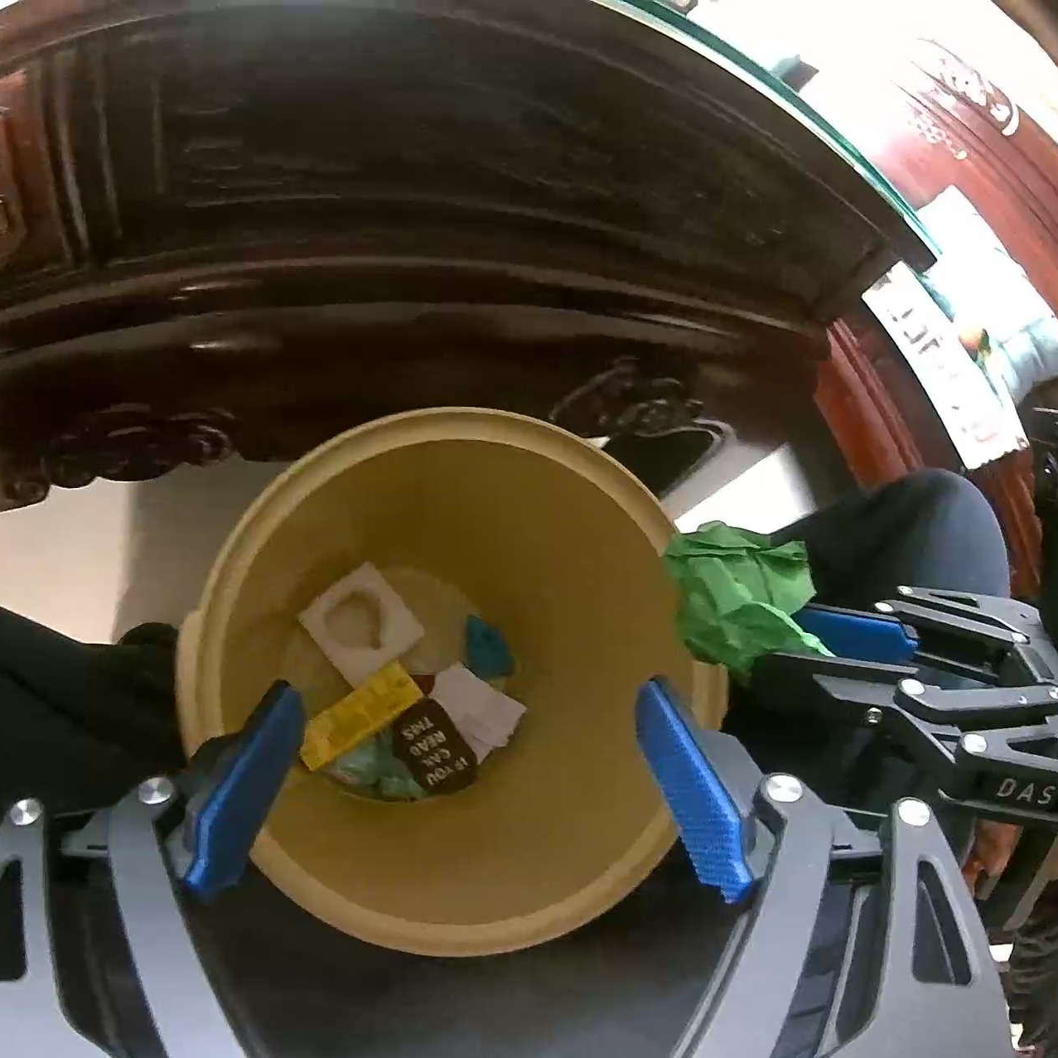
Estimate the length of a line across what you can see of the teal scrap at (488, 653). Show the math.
True size ≈ 5.6 cm
Endpoints: (488, 623), (488, 681)
Size in pixels = 681 - 623 = 58 px
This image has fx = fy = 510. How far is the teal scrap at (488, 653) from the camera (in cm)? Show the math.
Depth = focal length · true size / size in pixels = 510 · 5.6 / 58 = 49.2 cm
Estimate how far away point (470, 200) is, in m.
0.173
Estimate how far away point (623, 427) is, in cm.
33.4
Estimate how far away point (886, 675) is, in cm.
10.5
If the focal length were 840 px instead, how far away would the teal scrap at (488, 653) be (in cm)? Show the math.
Depth = focal length · true size / size in pixels = 840 · 5.6 / 58 = 81.1 cm
